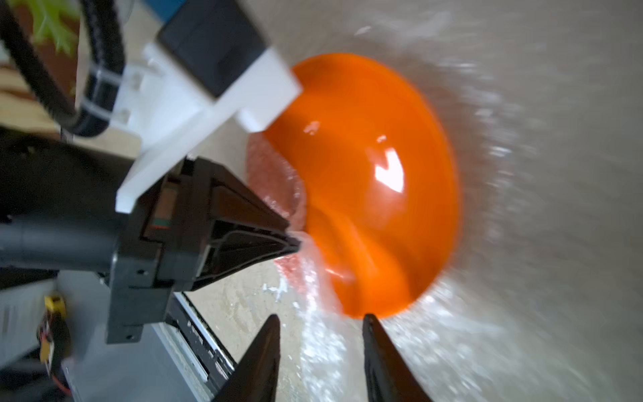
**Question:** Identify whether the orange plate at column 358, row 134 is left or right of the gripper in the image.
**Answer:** right

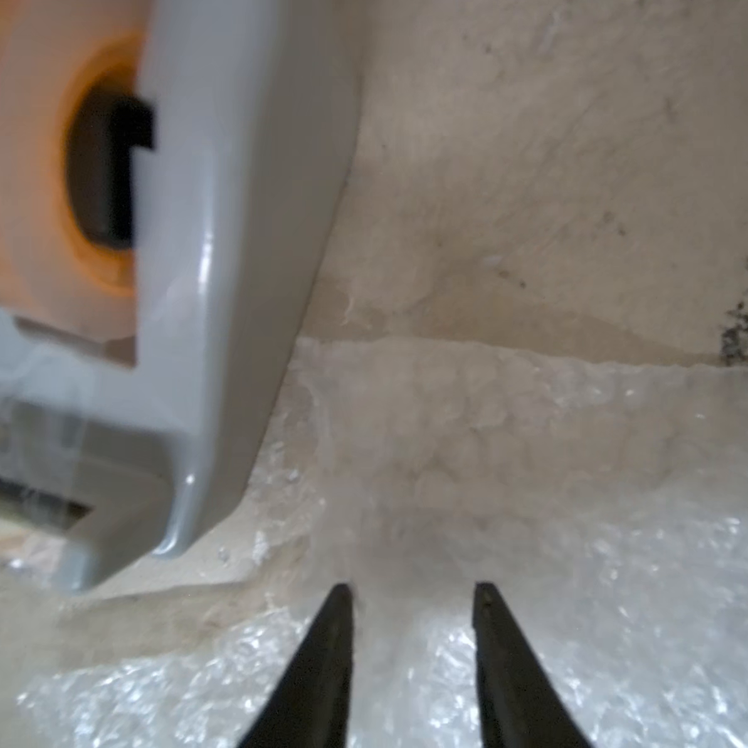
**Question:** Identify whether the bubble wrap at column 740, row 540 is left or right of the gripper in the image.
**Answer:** right

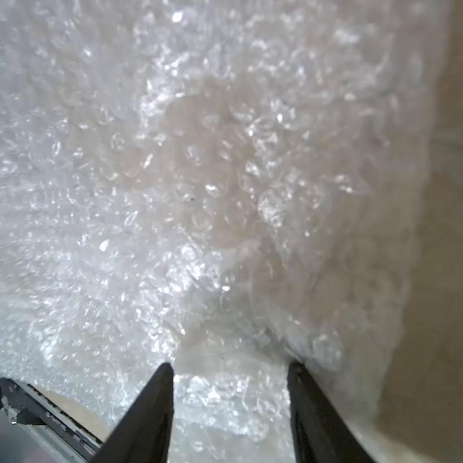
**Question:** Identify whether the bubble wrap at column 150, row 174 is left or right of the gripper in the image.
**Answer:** left

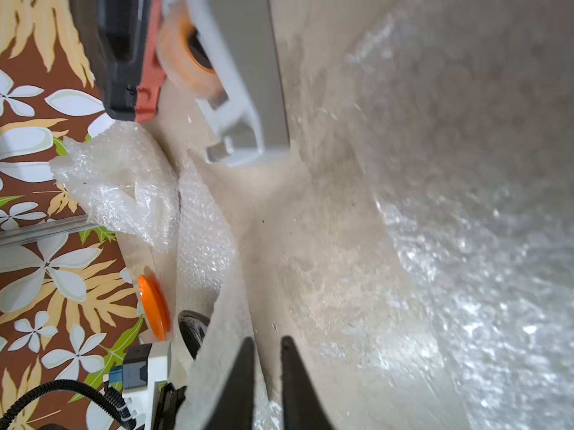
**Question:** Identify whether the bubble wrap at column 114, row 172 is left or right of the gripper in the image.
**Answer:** left

